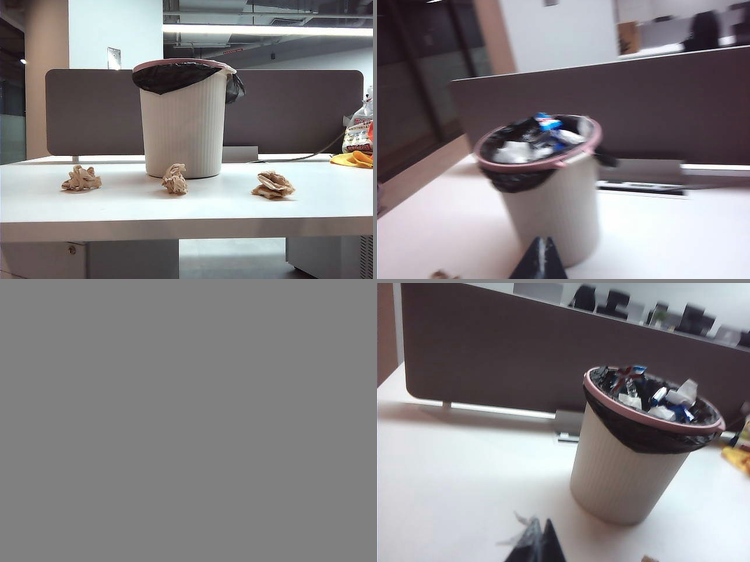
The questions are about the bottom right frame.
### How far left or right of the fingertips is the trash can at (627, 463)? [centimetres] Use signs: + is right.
+10.7

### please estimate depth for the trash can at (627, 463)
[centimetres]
45.0

